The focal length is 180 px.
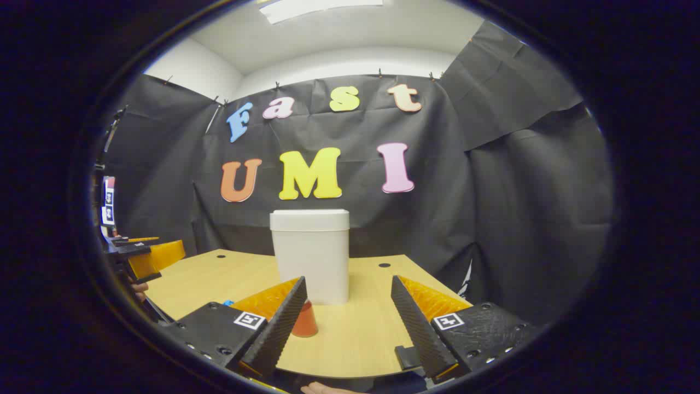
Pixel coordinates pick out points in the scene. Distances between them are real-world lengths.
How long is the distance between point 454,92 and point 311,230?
3.860ft

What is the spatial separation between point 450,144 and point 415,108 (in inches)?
13.14

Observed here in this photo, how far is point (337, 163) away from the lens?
91.9 cm

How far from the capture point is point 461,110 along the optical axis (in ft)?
2.411

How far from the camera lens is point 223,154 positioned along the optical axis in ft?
3.117

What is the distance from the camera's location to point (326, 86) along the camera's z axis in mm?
983

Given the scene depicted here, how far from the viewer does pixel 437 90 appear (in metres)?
0.828

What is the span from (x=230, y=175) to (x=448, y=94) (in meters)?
1.555

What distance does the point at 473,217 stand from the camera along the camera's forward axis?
31.06 inches

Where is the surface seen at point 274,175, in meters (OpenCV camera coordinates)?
(-0.446, -0.177, 0.931)

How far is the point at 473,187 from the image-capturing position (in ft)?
2.581

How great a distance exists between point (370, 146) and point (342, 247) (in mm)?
690

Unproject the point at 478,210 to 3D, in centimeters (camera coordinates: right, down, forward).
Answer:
(67.4, 4.8, 75.3)

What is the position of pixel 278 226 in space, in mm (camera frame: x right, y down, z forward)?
(-179, 64, 397)

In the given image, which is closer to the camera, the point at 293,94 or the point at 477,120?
the point at 477,120

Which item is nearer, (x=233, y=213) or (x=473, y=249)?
(x=473, y=249)

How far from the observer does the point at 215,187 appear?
91.8cm

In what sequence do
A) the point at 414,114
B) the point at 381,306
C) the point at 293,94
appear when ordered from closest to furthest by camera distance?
1. the point at 381,306
2. the point at 414,114
3. the point at 293,94

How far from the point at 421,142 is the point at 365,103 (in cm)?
46.0

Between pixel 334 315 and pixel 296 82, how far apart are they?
164.9cm

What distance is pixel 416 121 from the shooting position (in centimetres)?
86.0

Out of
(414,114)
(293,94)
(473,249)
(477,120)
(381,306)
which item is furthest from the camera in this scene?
(293,94)
